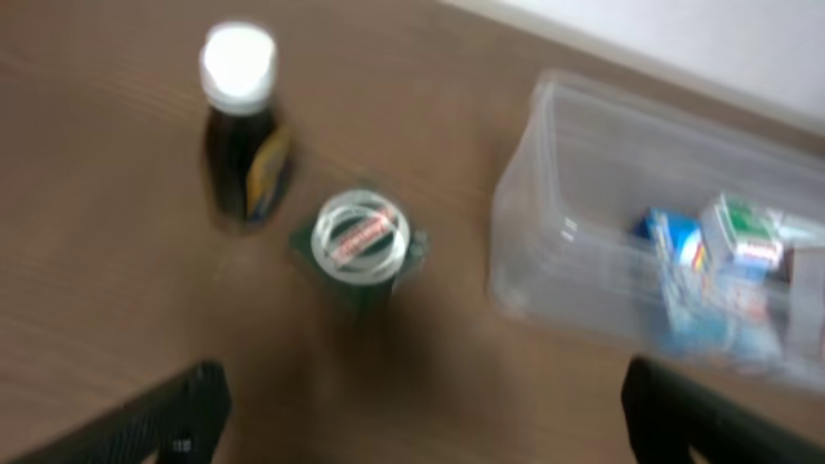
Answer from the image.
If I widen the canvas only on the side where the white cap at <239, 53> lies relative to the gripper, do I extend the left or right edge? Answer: left
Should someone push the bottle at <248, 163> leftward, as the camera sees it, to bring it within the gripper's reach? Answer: no
